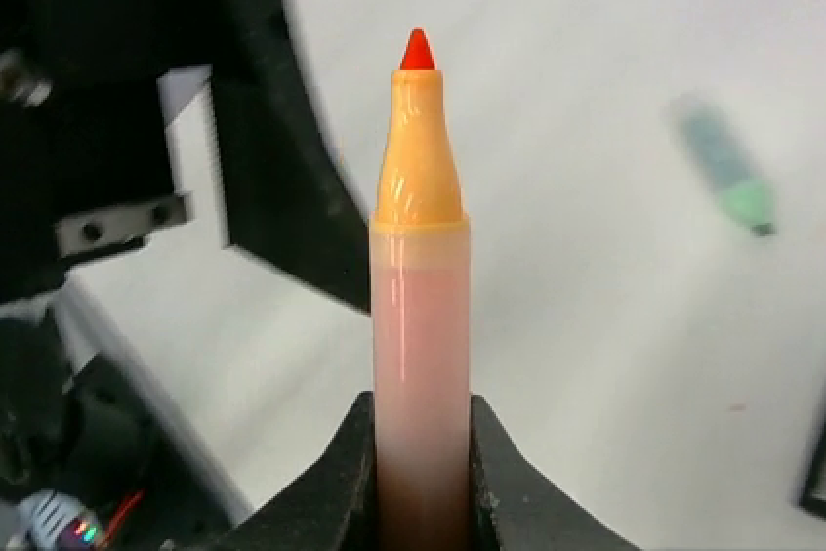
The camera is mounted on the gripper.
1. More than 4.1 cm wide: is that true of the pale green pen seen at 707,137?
no
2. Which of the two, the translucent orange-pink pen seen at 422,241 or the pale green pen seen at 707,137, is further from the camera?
pale green pen
